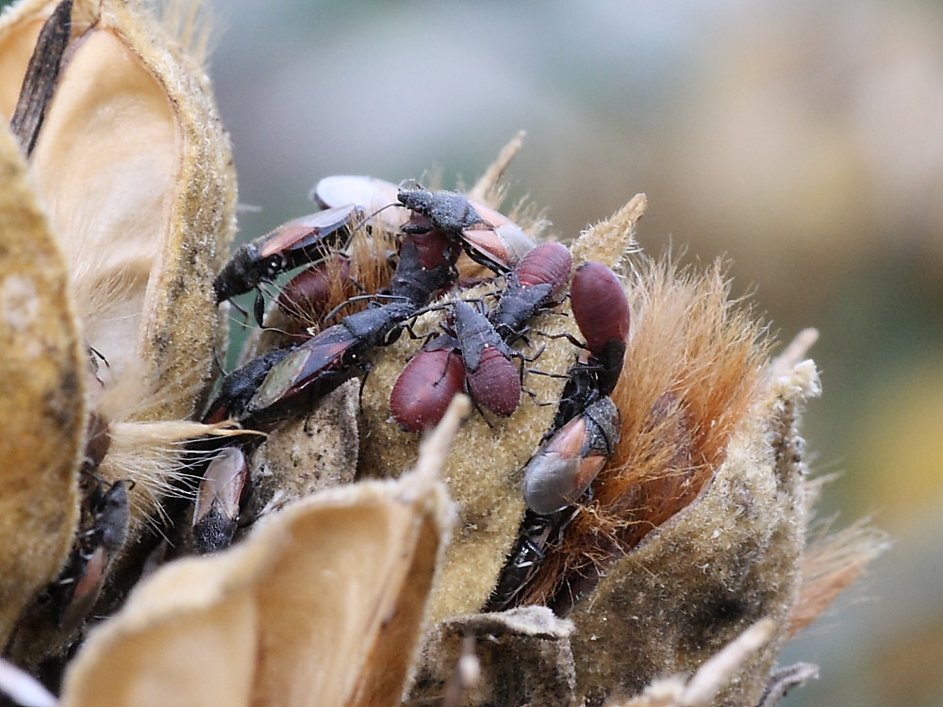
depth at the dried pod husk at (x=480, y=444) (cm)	5
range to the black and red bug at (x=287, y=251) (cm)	6
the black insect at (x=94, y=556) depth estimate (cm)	4
